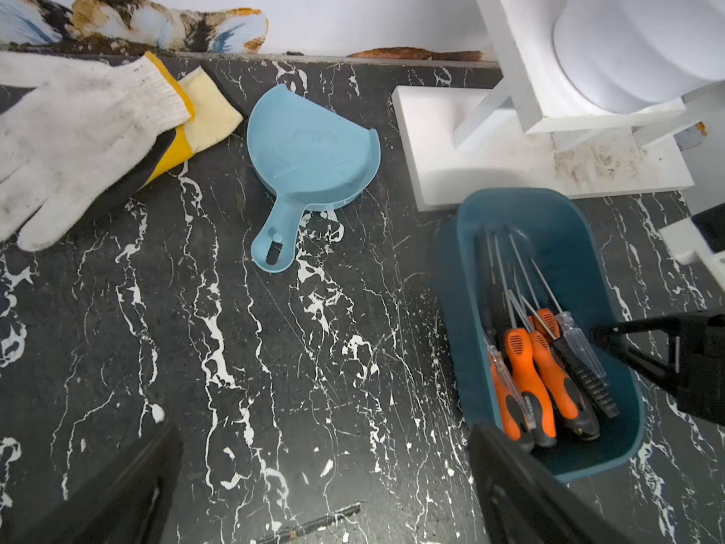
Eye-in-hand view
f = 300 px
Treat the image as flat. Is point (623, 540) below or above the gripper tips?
Below
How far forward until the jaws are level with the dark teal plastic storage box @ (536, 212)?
26.3 centimeters
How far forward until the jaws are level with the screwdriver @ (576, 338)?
18.3 centimeters
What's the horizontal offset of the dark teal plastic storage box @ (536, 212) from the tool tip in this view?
Right: 23.1 centimeters
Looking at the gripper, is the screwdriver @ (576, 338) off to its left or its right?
Right
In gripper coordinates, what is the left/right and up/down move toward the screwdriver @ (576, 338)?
Right: 25.3 centimeters, down: 11.3 centimeters
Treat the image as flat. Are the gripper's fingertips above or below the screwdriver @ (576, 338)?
Below
